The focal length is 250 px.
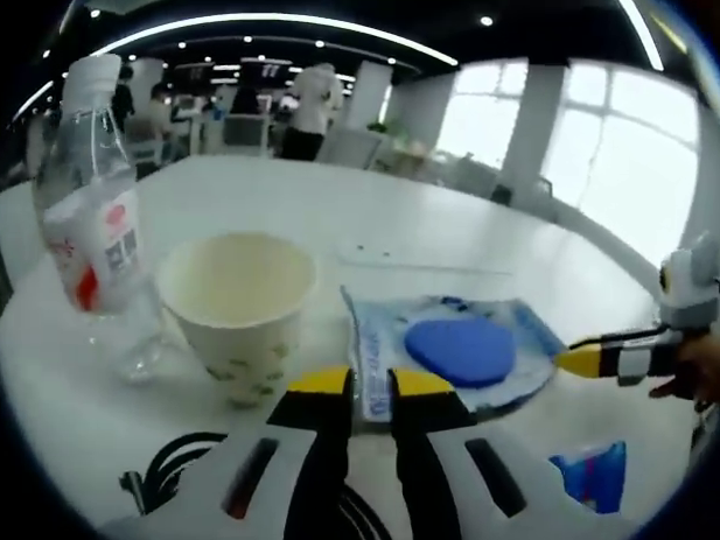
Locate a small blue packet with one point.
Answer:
(592, 477)

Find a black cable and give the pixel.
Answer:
[172, 470]

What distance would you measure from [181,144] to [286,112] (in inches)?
60.24

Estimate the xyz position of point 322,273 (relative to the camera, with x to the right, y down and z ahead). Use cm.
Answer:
(-3.7, 0.3, 24.6)

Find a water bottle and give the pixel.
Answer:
[95, 232]

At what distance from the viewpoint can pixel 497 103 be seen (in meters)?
2.46

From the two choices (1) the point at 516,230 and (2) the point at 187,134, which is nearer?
(1) the point at 516,230

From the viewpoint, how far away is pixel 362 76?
4202mm

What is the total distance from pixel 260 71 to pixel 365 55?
10.582 feet

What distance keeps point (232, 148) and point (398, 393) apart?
2.20 metres

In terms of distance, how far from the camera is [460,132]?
129.85 inches

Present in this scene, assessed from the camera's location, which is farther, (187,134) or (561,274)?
(187,134)

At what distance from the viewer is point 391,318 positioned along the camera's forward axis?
0.20m

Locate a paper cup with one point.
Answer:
[236,302]

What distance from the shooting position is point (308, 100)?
5.961 ft

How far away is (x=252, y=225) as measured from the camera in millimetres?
298

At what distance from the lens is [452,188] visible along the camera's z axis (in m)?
2.21

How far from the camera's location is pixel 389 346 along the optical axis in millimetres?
168

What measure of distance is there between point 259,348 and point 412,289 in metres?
0.19

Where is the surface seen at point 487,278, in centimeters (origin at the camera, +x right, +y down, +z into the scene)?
(17.9, 1.2, 31.7)

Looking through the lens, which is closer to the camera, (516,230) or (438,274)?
(438,274)
